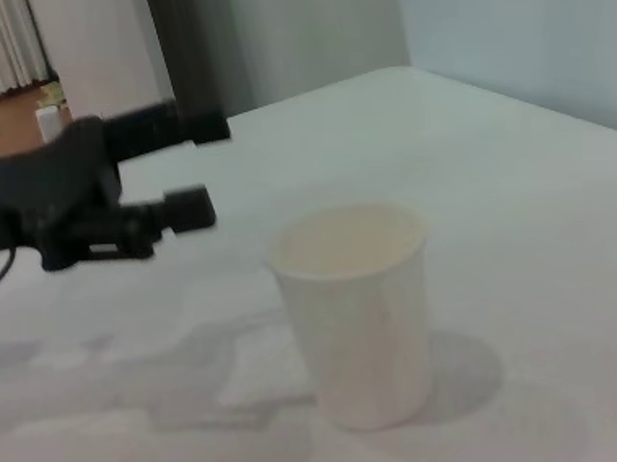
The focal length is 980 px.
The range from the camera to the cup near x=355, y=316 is 0.403 metres.
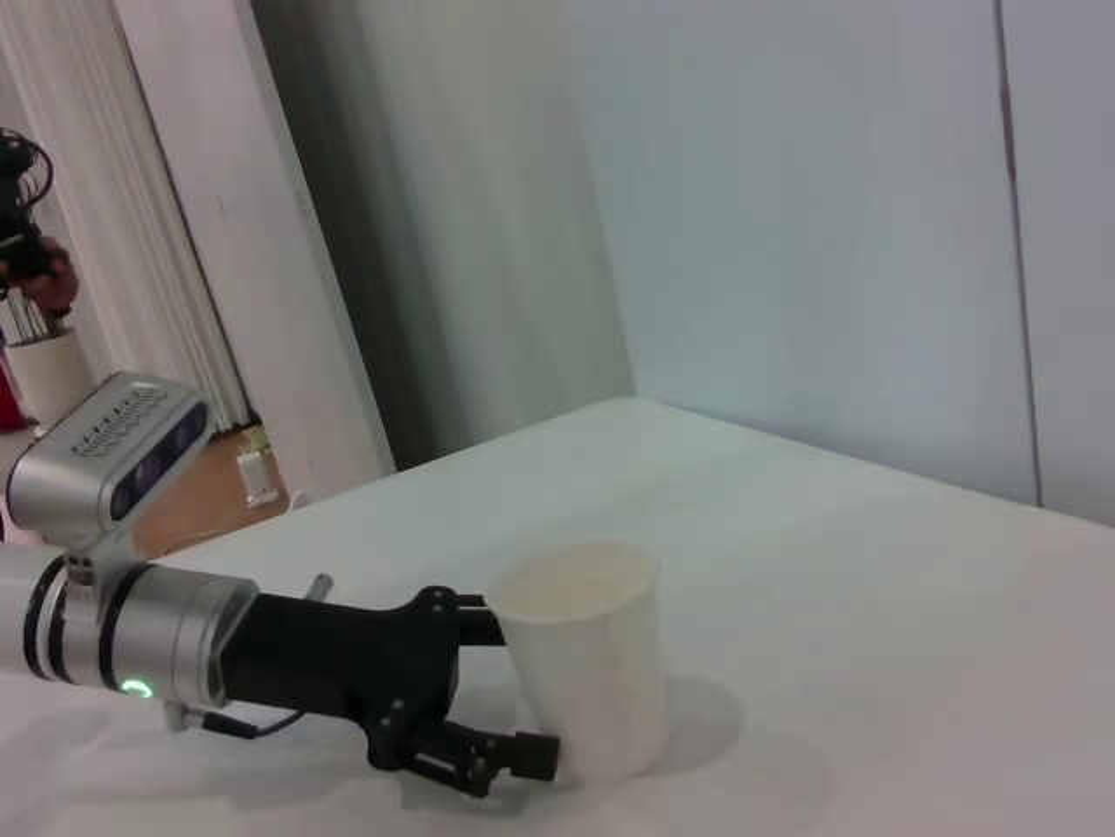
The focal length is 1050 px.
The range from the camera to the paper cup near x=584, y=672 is 0.407 metres.
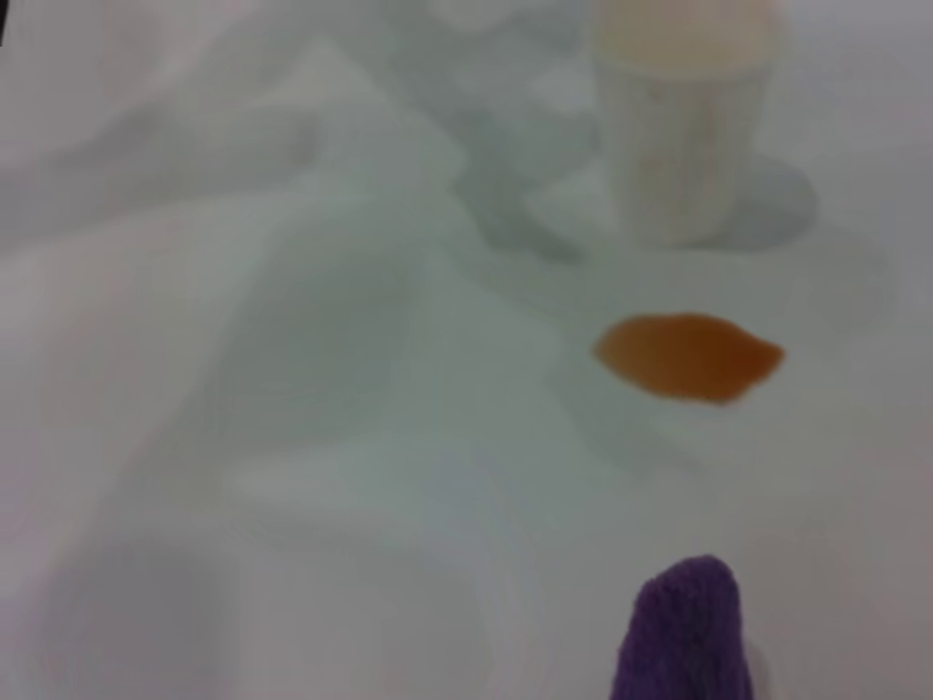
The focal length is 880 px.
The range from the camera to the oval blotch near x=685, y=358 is 0.318 metres.
